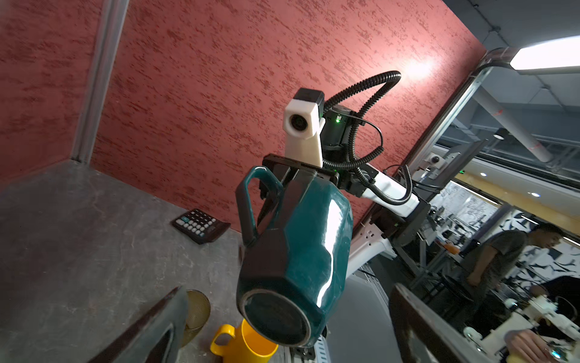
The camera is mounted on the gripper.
**Question:** To centre the black calculator by trimming the frame, which side should I trim, right or left?
**Answer:** right

**Question:** If the image were rotated by 180 degrees, would the black calculator lie to the right or left of the teal mug?
**Answer:** right

